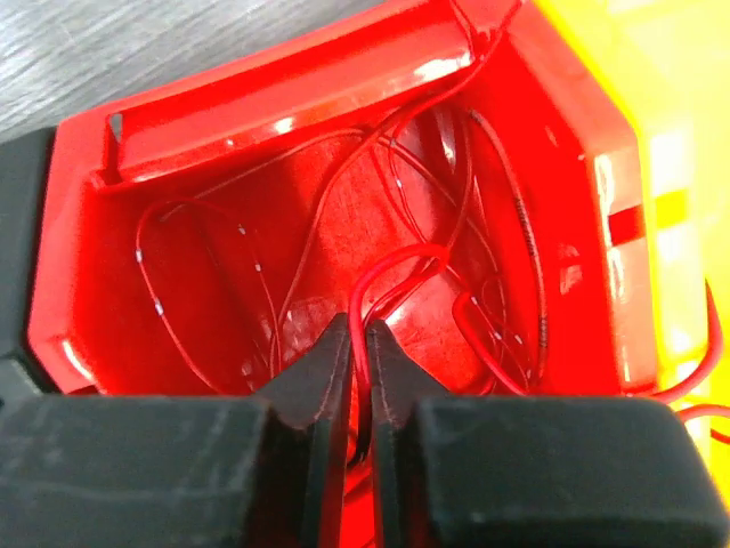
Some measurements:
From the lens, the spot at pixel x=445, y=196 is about 15.2 cm away.
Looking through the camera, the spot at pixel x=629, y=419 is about 3.4 cm away.
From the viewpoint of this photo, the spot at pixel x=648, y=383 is 10.1 cm away.
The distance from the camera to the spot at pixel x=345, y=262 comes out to 15.7 cm.
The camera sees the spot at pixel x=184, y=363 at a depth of 12.3 cm.
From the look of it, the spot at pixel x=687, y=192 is 8.8 cm from the camera.
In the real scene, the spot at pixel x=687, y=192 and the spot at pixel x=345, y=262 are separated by 10.0 cm, point to point.
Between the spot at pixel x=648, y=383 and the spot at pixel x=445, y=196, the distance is 8.1 cm.
